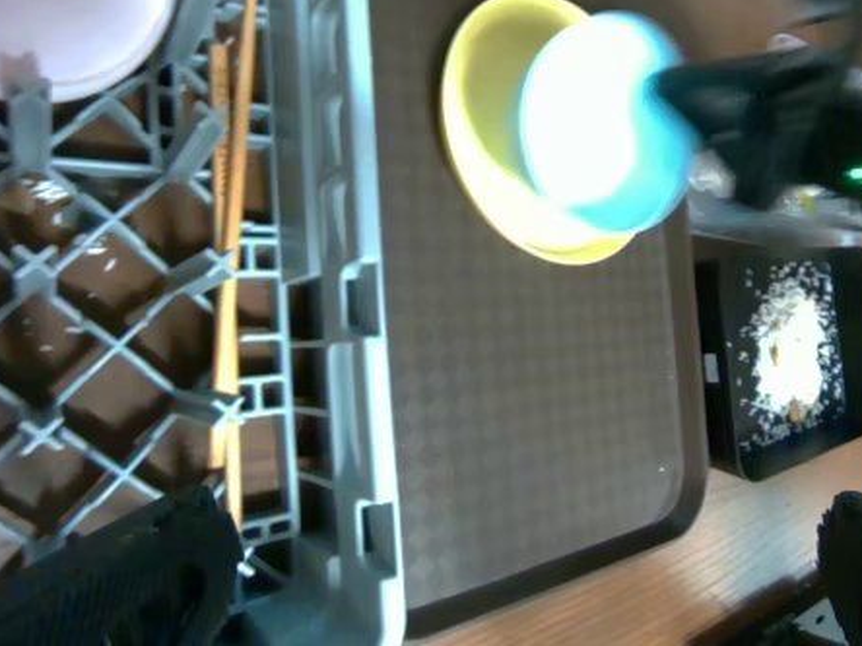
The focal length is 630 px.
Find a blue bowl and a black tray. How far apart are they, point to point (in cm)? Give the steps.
Blue bowl: pixel (600, 125), depth ≈ 39.1 cm
Black tray: pixel (859, 363), depth ≈ 66.2 cm
Offset across the image ≈ 35.4 cm
Depth offset = 66.2 - 39.1 = 27.1 cm
Distance = sqrt(offset across the image^2 + depth offset^2) = sqrt(35.4^2 + 27.1^2) = 44.6 cm
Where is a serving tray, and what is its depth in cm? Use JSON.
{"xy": [519, 375], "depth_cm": 40.9}
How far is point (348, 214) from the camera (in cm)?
25.6
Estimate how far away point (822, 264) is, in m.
0.659
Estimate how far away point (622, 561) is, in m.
0.438
